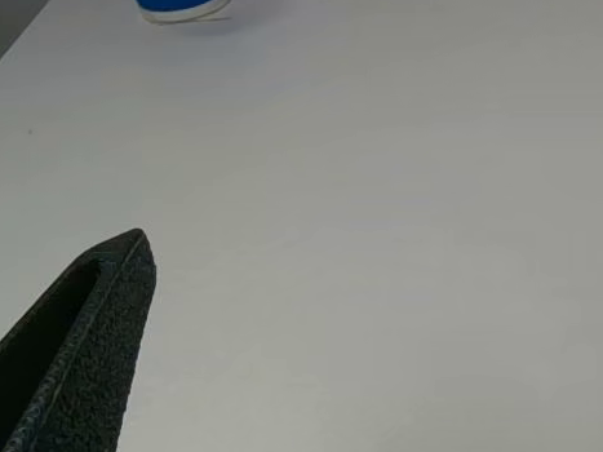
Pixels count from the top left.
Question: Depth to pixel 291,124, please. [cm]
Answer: about 42.1 centimeters

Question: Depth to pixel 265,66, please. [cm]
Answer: about 47.6 centimeters

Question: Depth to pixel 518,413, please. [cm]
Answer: about 25.3 centimeters

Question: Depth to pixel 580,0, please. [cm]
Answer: about 47.6 centimeters

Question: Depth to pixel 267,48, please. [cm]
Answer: about 49.7 centimeters

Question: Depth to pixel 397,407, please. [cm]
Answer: about 26.6 centimeters

